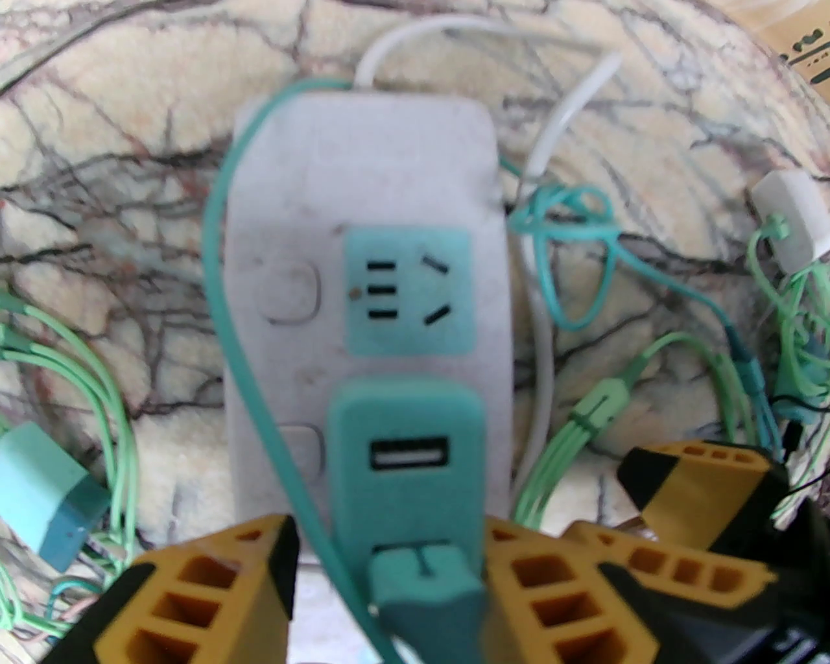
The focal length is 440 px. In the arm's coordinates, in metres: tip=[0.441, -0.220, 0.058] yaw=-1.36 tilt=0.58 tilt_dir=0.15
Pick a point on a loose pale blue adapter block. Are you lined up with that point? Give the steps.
Loose pale blue adapter block: at (46, 480)
Spot straight below the gripper: (356, 520)
Gap right in the picture ≈ -0.102 m
Gap up in the picture ≈ -0.006 m (measured in the arm's xy plane; from this camera angle, the point appears above the landing spot)
Picture right, in the arm's axes = (cos(yaw), sin(yaw)) = (cos(-1.36), sin(-1.36)) = (0.209, -0.978)
Picture up, in the arm's axes = (-sin(yaw), cos(yaw)) = (0.978, 0.209)
Move = gap right × picture right + gap up × picture up = -0.102 × (0.209, -0.978) + (-0.006) × (0.978, 0.209) = (-0.027, 0.099) m
Goal = tip + move = (0.441, -0.220) + (-0.027, 0.099) = (0.414, -0.121) m
Distance to move = √((-0.027)² + 0.099²) = 0.103 m
Lined up (within 0.02 m)? 0.103 ≥ 0.02, so no
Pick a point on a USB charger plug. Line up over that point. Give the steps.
USB charger plug: at (407, 447)
Spot straight below the gripper: (356, 520)
Gap right in the picture ≈ 0.007 m
Gap up in the picture ≈ 0.023 m
Picture right, in the arm's axes = (cos(yaw), sin(yaw)) = (cos(-1.36), sin(-1.36)) = (0.209, -0.978)
Picture up, in the arm's axes = (-sin(yaw), cos(yaw)) = (0.978, 0.209)
Move = gap right × picture right + gap up × picture up = 0.007 × (0.209, -0.978) + 0.023 × (0.978, 0.209) = (0.024, -0.002) m
Goal = tip + move = (0.441, -0.220) + (0.024, -0.002) = (0.465, -0.222) m
Distance to move = √(0.024² + (-0.002)²) = 0.024 m
Lined up to begin with (within 0.02 m)? 0.024 ≥ 0.02, so no
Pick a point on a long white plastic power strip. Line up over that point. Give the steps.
Long white plastic power strip: at (363, 181)
Spot straight below the gripper: (356, 520)
Gap right in the picture ≈ 0.003 m
Gap up in the picture ≈ 0.084 m
Picture right, in the arm's axes = (cos(yaw), sin(yaw)) = (cos(-1.36), sin(-1.36)) = (0.209, -0.978)
Picture up, in the arm's axes = (-sin(yaw), cos(yaw)) = (0.978, 0.209)
Move = gap right × picture right + gap up × picture up = 0.003 × (0.209, -0.978) + 0.084 × (0.978, 0.209) = (0.083, 0.015) m
Goal = tip + move = (0.441, -0.220) + (0.083, 0.015) = (0.524, -0.205) m
Distance to move = √(0.083² + 0.015²) = 0.084 m
Lined up to begin with (within 0.02 m)? 0.084 ≥ 0.02, so no
